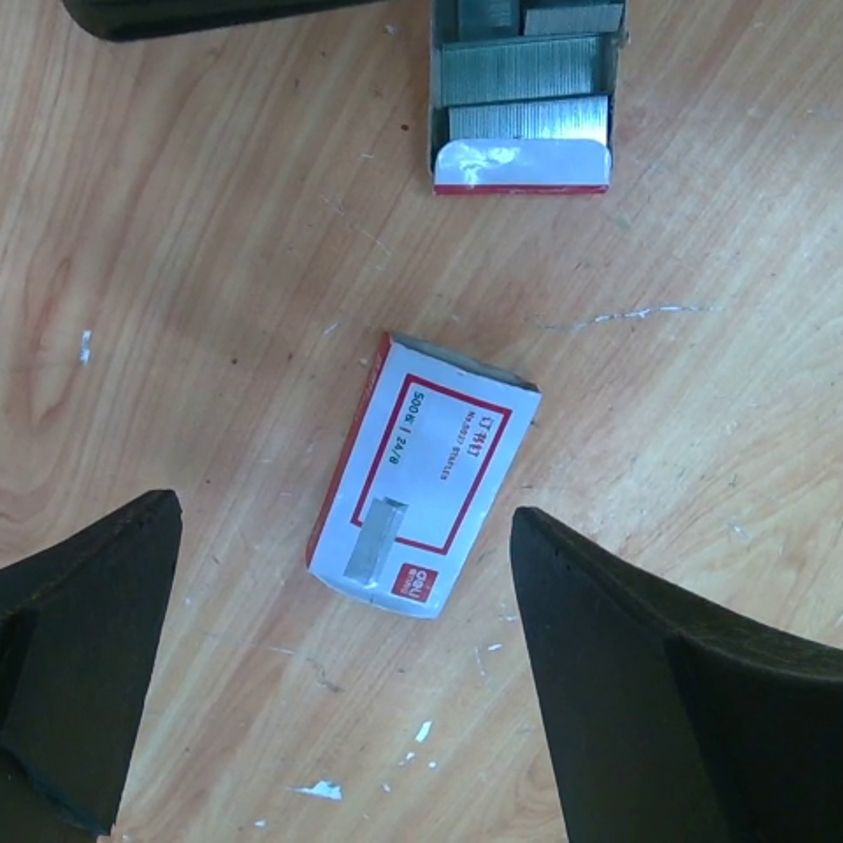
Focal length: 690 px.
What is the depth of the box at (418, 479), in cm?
17.5
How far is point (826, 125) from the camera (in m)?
0.148
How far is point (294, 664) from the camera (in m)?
0.210
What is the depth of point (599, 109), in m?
0.145
